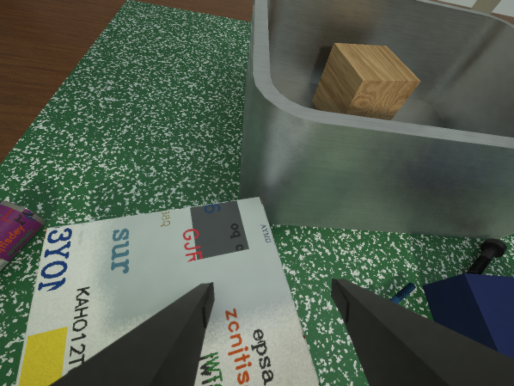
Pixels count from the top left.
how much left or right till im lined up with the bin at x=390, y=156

Right: 46 mm.

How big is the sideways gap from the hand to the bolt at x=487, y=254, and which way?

Right: 137 mm.

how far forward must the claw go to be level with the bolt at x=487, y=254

52 mm.

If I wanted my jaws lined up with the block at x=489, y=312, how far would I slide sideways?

Right: 97 mm.

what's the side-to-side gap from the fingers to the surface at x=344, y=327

Right: 38 mm.

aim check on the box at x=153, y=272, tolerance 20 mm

No.

